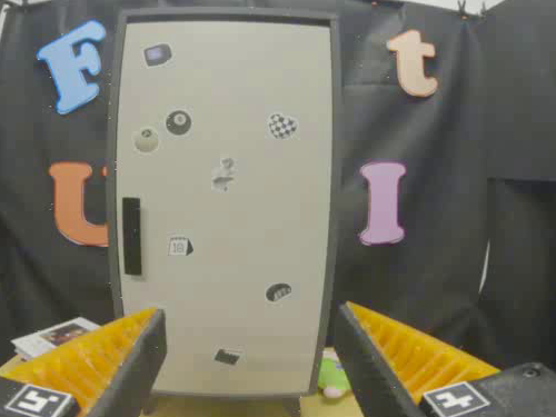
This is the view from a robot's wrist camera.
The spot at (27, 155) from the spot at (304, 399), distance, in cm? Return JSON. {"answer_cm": 118.3}
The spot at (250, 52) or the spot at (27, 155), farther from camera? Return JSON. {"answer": "spot at (27, 155)"}
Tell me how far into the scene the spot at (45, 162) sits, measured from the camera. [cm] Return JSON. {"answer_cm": 101.6}
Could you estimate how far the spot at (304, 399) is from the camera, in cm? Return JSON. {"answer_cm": 77.3}
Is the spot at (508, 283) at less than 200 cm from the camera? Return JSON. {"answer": true}
